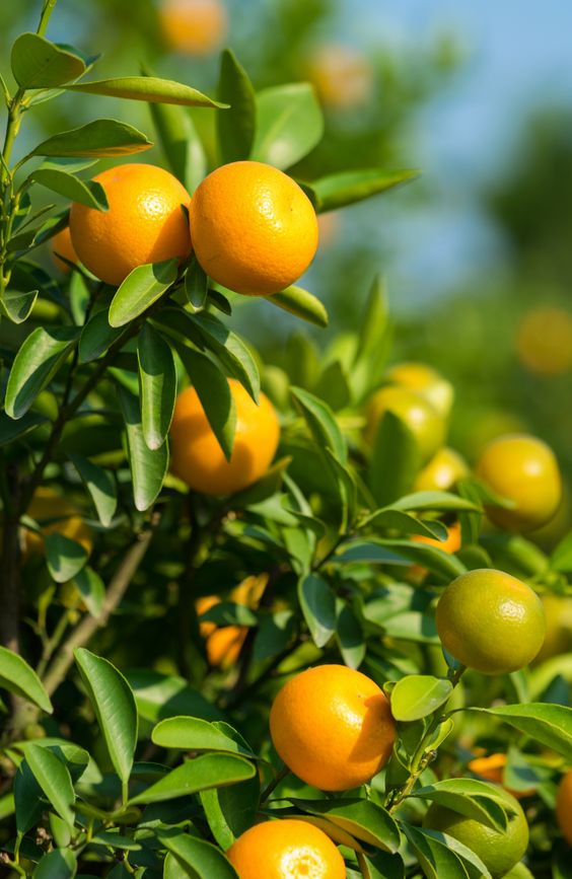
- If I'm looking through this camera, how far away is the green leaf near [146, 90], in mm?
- About 519 millimeters
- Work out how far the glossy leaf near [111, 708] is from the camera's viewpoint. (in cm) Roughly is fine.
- About 53 centimeters
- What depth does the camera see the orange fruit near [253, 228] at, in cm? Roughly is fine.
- About 53 centimeters
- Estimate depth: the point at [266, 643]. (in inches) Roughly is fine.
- About 25 inches
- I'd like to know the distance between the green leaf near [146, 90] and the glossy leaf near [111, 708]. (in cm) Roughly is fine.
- About 21 centimeters
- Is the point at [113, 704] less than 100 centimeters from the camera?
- Yes
